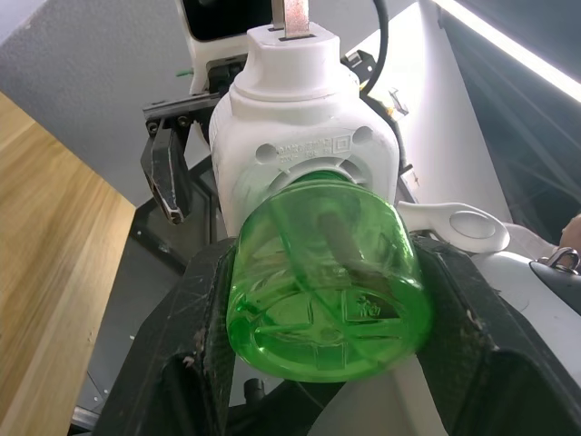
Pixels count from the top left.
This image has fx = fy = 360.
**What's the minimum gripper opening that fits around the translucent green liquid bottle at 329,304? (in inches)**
Probably around 1.6 inches.

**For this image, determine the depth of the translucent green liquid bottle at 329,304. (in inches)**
The translucent green liquid bottle at 329,304 sits about 2.8 inches away.

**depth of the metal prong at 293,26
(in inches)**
Depth: 4.2 inches.

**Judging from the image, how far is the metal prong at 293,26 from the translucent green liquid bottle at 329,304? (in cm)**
I'd say 8.2 centimetres.

